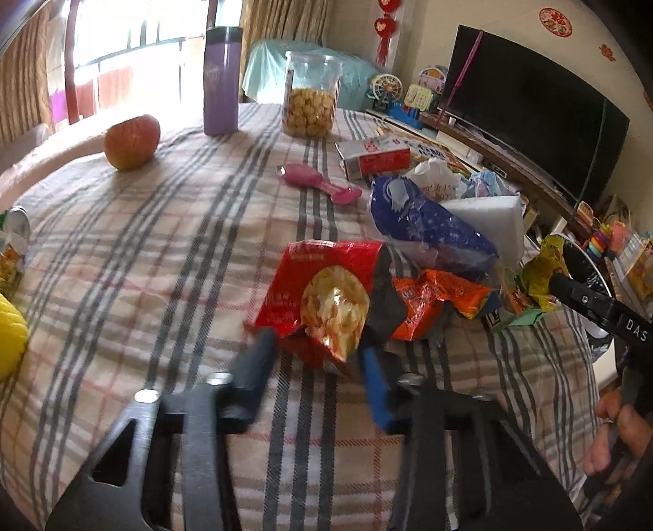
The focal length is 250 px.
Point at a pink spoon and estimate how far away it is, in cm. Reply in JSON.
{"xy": [318, 184], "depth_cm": 24.8}
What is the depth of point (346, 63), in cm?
145.7
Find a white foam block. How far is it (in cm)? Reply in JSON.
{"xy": [490, 217], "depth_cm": 14.3}
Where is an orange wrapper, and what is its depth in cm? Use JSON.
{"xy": [437, 298], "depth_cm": 12.3}
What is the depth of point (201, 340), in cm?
13.5
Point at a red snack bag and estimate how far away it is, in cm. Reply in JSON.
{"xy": [323, 286], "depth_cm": 12.2}
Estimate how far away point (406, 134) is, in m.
0.407
